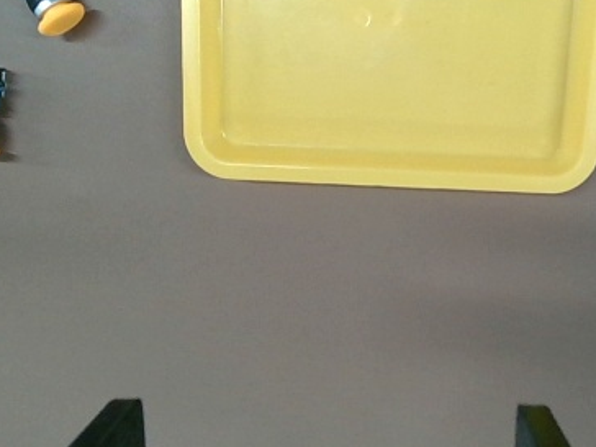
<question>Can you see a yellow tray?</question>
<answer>Yep</answer>
